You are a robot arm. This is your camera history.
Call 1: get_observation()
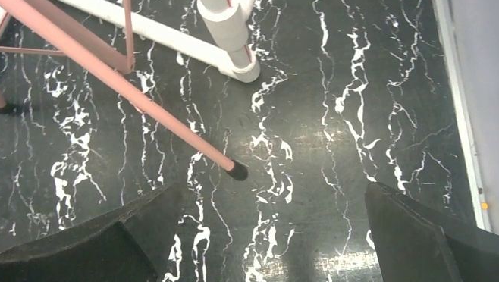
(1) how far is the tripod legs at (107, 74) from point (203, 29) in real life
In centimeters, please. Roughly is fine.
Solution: about 21 cm
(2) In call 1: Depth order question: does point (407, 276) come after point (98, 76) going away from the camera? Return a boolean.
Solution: false
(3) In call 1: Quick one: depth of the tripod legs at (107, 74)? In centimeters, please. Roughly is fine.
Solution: about 28 cm
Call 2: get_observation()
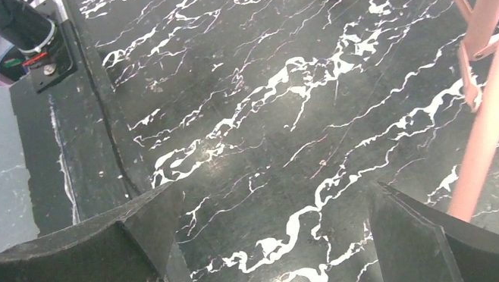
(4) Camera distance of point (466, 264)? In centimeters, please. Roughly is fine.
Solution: about 7 cm
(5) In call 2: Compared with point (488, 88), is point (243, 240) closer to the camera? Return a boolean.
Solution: false
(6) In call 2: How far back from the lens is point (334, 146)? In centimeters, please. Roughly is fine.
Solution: about 31 cm
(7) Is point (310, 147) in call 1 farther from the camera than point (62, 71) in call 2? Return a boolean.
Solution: false
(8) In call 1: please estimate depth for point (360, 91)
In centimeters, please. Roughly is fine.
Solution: about 41 cm
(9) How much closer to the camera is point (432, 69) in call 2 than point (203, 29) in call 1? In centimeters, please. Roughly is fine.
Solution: 16 cm
